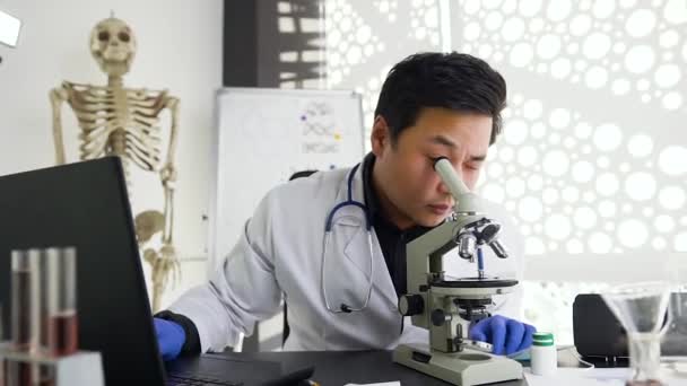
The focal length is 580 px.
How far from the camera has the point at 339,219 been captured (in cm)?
157

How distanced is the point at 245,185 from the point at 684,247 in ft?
6.49

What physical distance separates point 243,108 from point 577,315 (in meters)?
2.10

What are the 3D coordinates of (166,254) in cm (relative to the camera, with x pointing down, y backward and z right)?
(29, -277, -84)

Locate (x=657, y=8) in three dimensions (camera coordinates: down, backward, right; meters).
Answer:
(-0.81, -2.56, 1.38)

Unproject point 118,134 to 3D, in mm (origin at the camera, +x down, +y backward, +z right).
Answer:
(-270, -2711, -1048)

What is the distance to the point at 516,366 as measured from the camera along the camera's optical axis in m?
1.02

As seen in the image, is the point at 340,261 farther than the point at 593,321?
Yes

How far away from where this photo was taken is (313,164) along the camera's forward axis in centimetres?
291

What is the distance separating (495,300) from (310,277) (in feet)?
1.66

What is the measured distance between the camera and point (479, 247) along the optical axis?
1042mm

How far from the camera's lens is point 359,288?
1498 mm

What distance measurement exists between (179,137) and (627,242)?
7.64ft

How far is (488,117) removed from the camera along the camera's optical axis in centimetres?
137

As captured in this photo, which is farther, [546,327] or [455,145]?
[546,327]

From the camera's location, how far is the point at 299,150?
292 centimetres

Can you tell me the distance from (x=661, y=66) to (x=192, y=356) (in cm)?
234

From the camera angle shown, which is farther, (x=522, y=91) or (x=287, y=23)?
(x=287, y=23)

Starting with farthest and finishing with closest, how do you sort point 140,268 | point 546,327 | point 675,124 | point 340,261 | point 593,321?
point 546,327
point 675,124
point 340,261
point 593,321
point 140,268

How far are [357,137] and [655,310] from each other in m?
2.46

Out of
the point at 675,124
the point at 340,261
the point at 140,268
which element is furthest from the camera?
the point at 675,124

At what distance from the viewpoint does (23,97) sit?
2779 mm

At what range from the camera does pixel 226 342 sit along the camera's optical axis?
146 cm
